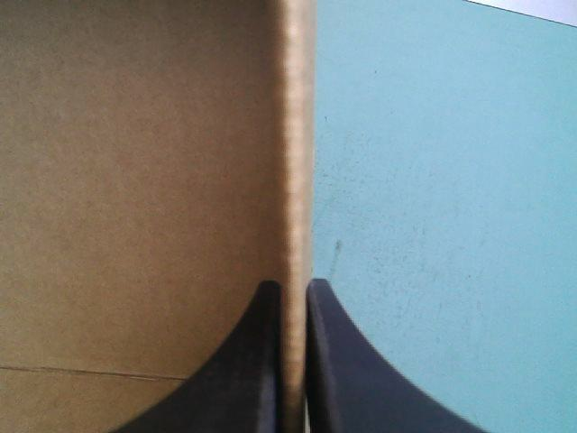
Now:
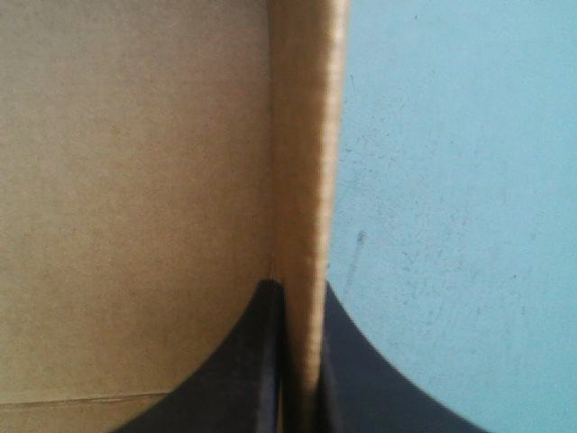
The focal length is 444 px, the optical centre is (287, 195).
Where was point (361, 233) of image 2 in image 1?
[338, 242]
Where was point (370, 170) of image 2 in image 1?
[343, 190]
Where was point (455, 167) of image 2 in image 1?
[414, 187]
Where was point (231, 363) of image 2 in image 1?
on the gripper
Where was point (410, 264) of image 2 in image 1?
[380, 267]
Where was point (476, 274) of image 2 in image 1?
[436, 275]
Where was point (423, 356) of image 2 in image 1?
[395, 345]
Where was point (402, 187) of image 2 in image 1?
[371, 204]
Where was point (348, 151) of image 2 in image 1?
[325, 175]
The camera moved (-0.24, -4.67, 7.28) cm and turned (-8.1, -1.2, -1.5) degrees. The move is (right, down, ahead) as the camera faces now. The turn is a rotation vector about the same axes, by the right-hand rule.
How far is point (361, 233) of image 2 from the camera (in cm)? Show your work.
Match in image 1: (338, 242)
Lens distortion: small
Without the rotation = (338, 242) rotated by (8.1, 1.2, 1.5) degrees = (347, 181)
Shift in y = 181 - 233 = -52 px
Pixels from centre = 181 - 195 = -14 px
Depth = (focal length × move down - pixels from centre × move ahead) / shift = (444 × (-4.67) - (-14) × 7.28) / (-52) = (-2073.48 - (-101.92)) / (-52) = -1971.56 / (-52) = 37.9 cm
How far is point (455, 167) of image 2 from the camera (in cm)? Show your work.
Match in image 1: (414, 187)
Lens distortion: small
Without the rotation = (414, 187) rotated by (8.1, 1.2, 1.5) degrees = (427, 127)
Shift in y = 127 - 167 = -40 px
Pixels from centre = 127 - 195 = -68 px
Depth = (focal length × move down - pixels from centre × move ahead) / shift = (444 × (-4.67) - (-68) × 7.28) / (-40) = (-2073.48 - (-495.04)) / (-40) = -1578.44 / (-40) = 39.5 cm
